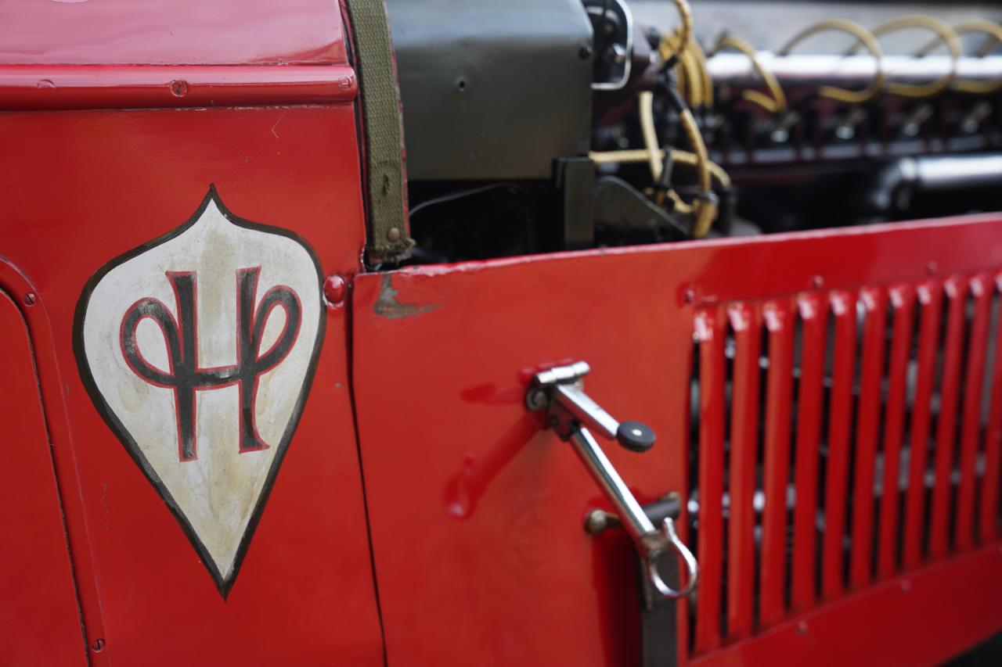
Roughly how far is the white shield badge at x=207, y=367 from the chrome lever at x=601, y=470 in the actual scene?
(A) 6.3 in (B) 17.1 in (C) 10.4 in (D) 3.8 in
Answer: (C) 10.4 in
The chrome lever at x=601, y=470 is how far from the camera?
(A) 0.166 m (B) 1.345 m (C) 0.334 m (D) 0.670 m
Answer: (D) 0.670 m
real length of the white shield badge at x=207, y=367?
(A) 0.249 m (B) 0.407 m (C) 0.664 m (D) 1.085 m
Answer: (A) 0.249 m
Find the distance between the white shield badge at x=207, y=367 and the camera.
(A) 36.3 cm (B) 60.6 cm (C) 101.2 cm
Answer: (B) 60.6 cm
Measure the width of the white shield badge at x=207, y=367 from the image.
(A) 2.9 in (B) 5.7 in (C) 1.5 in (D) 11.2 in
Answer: (B) 5.7 in
